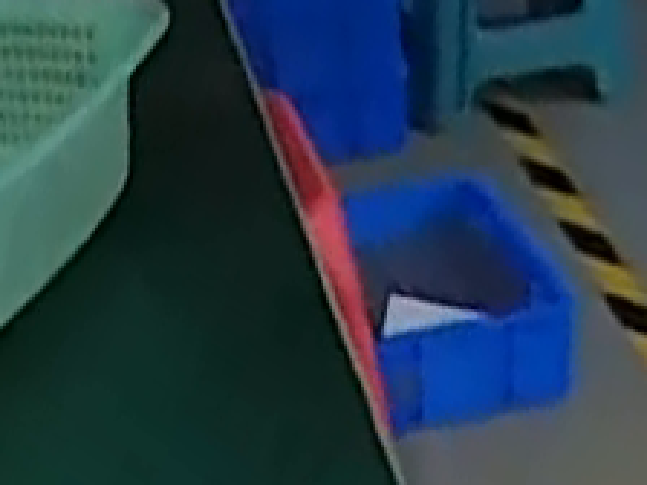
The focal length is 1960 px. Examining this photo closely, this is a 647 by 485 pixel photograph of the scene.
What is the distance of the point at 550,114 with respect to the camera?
1.947 metres

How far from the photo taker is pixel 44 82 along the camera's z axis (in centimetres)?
72.2

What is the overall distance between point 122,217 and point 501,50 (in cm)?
110.2

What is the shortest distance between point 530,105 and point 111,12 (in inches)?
49.79

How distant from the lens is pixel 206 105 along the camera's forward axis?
765mm

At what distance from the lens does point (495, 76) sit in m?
1.877

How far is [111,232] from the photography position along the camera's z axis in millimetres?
748

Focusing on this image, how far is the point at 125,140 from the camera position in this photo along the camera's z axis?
69.4cm

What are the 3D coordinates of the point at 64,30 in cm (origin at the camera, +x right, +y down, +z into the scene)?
(-9.3, -7.7, 70.9)

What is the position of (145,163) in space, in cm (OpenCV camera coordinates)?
(-6.6, -3.0, 73.4)

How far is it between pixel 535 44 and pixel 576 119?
19.1 centimetres

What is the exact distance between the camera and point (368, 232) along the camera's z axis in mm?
1735

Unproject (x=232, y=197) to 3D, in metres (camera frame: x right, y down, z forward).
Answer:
(-0.033, -0.016, 0.717)

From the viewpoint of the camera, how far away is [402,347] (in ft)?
5.417

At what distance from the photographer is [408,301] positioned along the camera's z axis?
5.971ft
